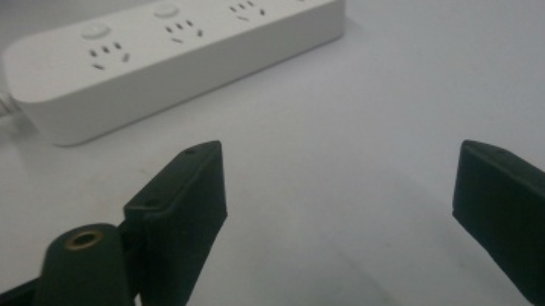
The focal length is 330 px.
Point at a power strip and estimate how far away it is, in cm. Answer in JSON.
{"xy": [99, 71], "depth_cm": 16.4}
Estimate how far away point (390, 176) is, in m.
0.163
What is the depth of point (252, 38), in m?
0.197
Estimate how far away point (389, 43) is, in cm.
24.1
